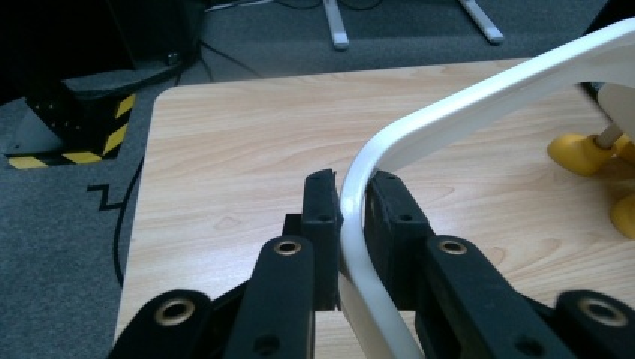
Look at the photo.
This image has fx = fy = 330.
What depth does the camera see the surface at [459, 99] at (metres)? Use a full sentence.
In this image, the depth of the surface at [459, 99] is roughly 0.124 metres.

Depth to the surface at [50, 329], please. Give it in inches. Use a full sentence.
From the viewpoint of this photo, the surface at [50, 329] is 30.3 inches away.

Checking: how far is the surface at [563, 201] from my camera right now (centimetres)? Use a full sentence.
From the viewpoint of this photo, the surface at [563, 201] is 29.0 centimetres away.

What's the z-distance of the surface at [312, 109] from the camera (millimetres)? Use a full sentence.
The range from the camera to the surface at [312, 109] is 344 millimetres.

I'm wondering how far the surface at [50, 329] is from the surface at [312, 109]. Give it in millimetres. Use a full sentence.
distance from the surface at [312, 109] to the surface at [50, 329] is roughly 877 millimetres

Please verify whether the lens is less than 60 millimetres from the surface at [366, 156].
No

